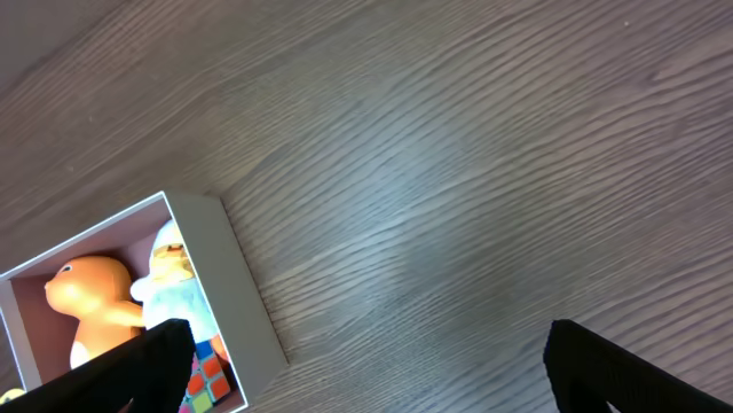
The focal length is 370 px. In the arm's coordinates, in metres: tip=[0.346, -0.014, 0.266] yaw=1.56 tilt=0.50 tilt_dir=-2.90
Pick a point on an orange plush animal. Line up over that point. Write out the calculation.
Orange plush animal: pixel (87, 290)
Spot straight below the gripper: (402, 255)
Error right in the image ≈ -0.305 m
Error up in the image ≈ -0.034 m
Image right, in the arm's axes = (cos(yaw), sin(yaw)) = (cos(1.56), sin(1.56)) = (0.011, 1.000)
Image up, in the arm's axes = (-sin(yaw), cos(yaw)) = (-1.000, 0.011)
Move = error right * image right + error up * image up = -0.305 * (0.011, 1.000) + (-0.034) * (-1.000, 0.011) = (0.031, -0.305) m
New position = tip + move = (0.346, -0.014) + (0.031, -0.305) = (0.377, -0.319) m
Length of the move = sqrt(0.031^2 + (-0.305)^2) = 0.307 m
Lined up before the move (within 0.02 m)? 0.307 >= 0.02, so no
